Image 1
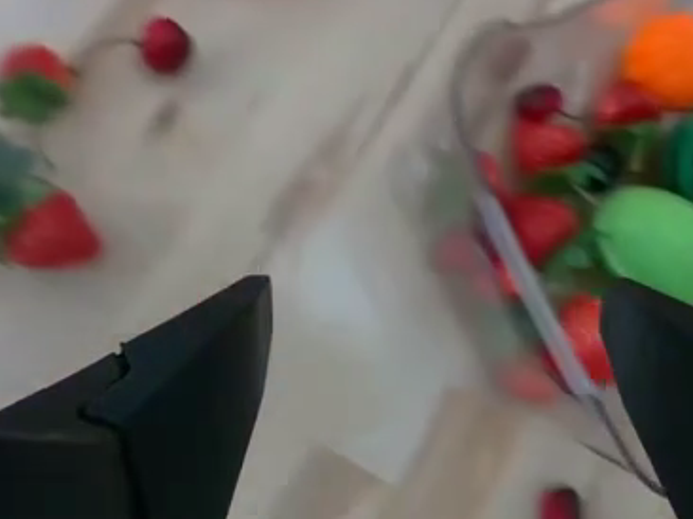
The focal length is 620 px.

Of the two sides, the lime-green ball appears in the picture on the right.
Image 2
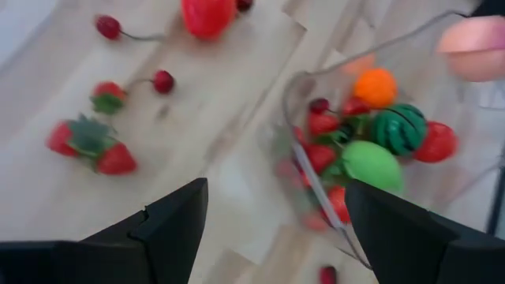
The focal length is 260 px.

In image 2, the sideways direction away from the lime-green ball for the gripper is left.
